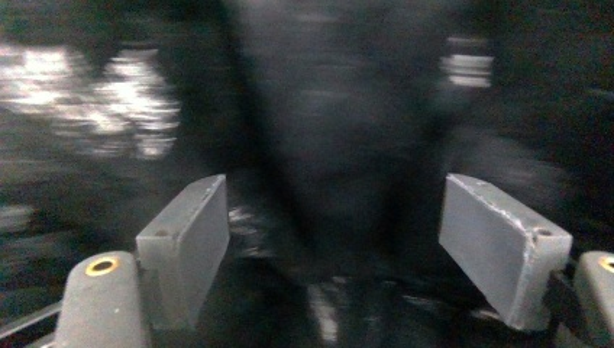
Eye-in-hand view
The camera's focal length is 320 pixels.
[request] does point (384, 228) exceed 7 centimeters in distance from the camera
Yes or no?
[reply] Yes
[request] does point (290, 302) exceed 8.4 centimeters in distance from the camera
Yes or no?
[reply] Yes
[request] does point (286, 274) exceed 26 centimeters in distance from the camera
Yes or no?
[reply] No
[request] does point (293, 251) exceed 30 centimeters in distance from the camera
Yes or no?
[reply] No
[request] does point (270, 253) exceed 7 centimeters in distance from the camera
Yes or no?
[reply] Yes
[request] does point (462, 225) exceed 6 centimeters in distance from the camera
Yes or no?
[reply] Yes
